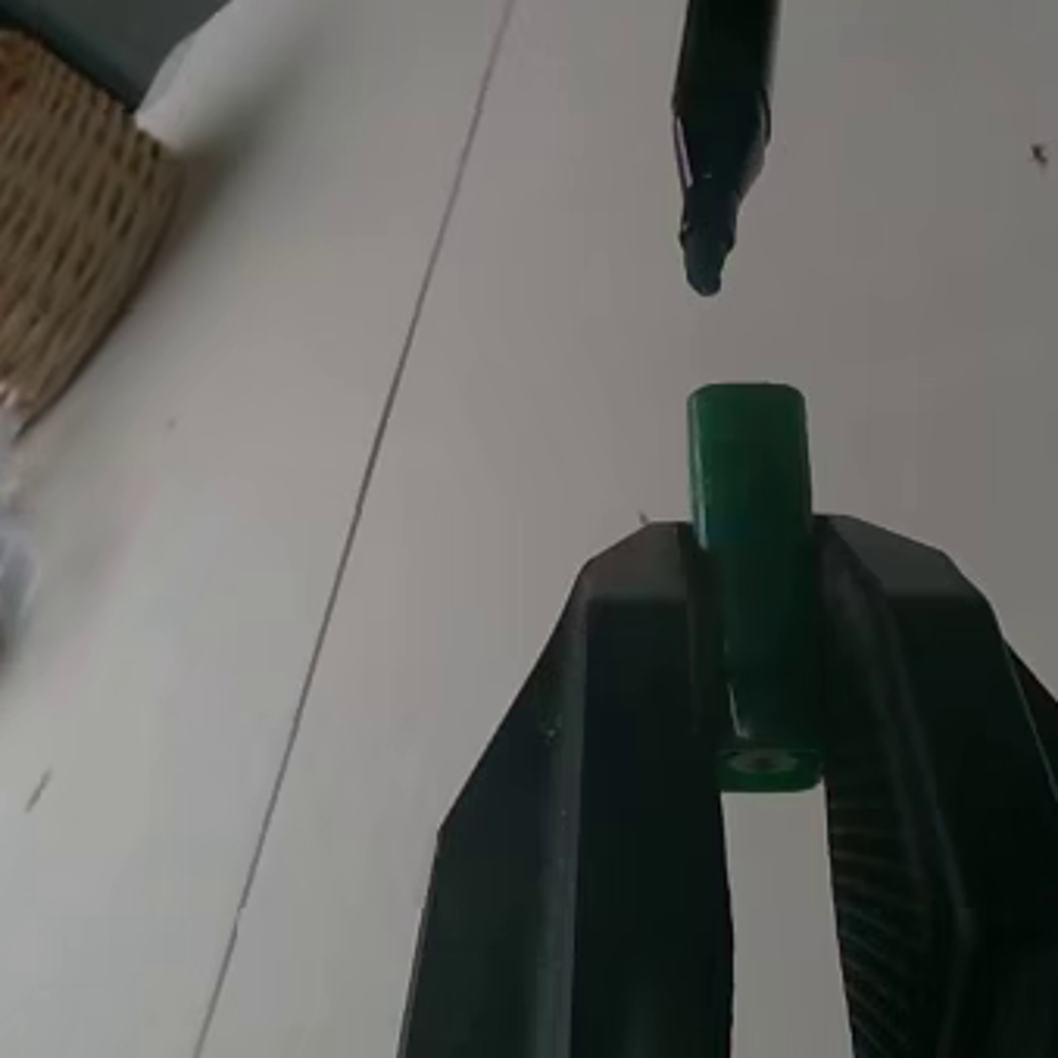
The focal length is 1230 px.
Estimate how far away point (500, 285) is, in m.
0.320
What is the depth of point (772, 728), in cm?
8.9
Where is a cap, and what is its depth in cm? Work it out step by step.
Position in the image: (753, 525)
Opposite edges: (743, 386), (774, 790)
Size in the image = √((774 − 743)² + (790 − 386)²) = 405 px
Physical size ≈ 3.2 cm
Distance = focal length × physical size / size in the image = 1230 × 3.2 / 405 = 9.7 cm
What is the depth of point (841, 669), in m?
0.085
